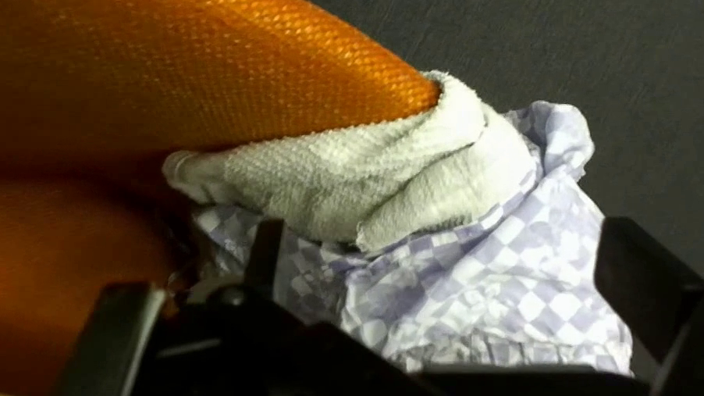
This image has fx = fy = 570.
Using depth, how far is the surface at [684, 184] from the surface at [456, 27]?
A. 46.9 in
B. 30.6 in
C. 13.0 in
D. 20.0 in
B.
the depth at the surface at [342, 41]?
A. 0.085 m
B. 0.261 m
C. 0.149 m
B.
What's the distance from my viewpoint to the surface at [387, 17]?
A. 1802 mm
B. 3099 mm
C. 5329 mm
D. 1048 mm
D.
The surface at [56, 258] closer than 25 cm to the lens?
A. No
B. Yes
A.
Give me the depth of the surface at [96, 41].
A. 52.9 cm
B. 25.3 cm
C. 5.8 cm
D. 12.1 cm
B.
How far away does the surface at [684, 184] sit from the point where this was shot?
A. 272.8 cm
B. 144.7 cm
B.
